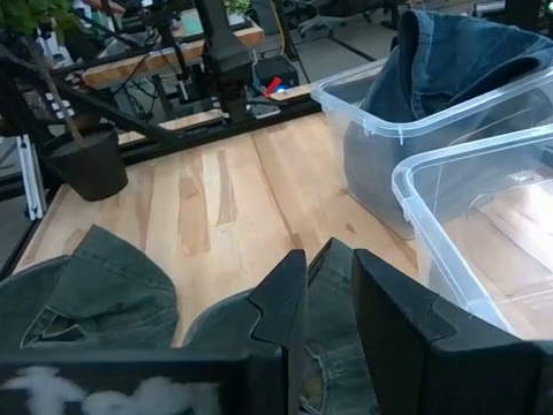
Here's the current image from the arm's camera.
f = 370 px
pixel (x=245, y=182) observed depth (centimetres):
59.3
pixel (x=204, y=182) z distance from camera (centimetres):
62.0
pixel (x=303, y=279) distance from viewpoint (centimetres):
8.7
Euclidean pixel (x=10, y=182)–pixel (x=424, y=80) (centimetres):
72.5
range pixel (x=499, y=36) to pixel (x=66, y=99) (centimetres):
62.1
